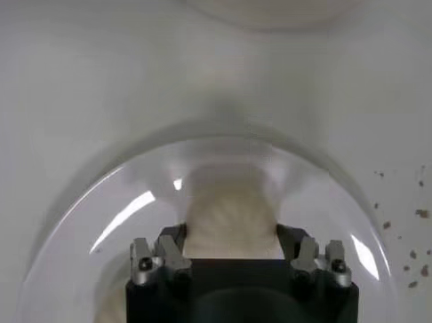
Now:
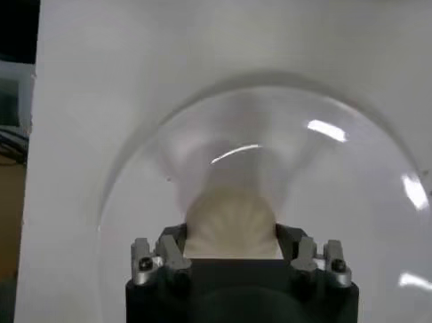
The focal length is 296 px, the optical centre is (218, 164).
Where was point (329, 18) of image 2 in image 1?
[257, 57]
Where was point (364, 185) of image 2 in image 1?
[313, 227]
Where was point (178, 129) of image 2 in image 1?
[104, 193]
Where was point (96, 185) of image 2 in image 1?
[18, 263]
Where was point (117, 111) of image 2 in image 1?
[37, 177]
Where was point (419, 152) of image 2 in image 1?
[366, 184]
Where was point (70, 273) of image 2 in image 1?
out of view
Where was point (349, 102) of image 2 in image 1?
[289, 141]
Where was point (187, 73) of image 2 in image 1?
[111, 128]
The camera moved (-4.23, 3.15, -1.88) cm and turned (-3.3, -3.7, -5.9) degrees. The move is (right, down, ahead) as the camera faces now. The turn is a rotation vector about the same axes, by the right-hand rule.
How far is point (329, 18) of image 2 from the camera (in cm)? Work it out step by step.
Match in image 1: (257, 57)
Lens distortion: small
With the camera's turn undone = (257, 57) rotated by (3.3, 3.7, 5.9) degrees = (290, 42)
Disparity in x = 290 - 329 = -39 px
Pixels from centre = 290 - 218 = 72 px
Depth = (focal length * move right - pixels from centre * move ahead) / disparity = (296 * (-4.23) - 72 * (-1.88)) / (-39) = (-1252.08 - (-135.36)) / (-39) = -1116.72 / (-39) = 28.6 cm
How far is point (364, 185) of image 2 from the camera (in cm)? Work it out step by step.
Match in image 1: (313, 227)
Lens distortion: small
With the camera's turn undone = (313, 227) rotated by (3.3, 3.7, 5.9) degrees = (327, 221)
Disparity in x = 327 - 364 = -37 px
Pixels from centre = 327 - 218 = 109 px
Depth = (focal length * move right - pixels from centre * move ahead) / disparity = (296 * (-4.23) - 109 * (-1.88)) / (-37) = (-1252.08 - (-204.92)) / (-37) = -1047.16 / (-37) = 28.3 cm
